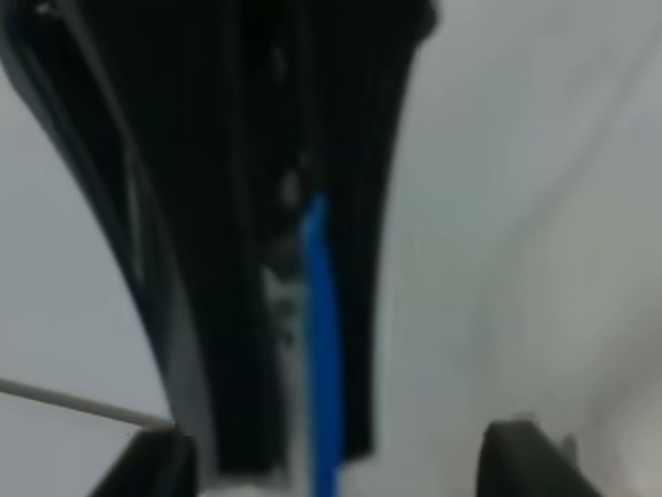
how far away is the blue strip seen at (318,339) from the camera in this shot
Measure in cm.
~12.2 cm
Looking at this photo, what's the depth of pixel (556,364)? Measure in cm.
~33.4 cm
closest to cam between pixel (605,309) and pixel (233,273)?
Pixel (233,273)
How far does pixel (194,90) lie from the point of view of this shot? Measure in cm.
~12.6 cm
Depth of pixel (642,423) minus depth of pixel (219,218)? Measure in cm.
~17.2 cm
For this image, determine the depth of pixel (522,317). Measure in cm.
~35.5 cm
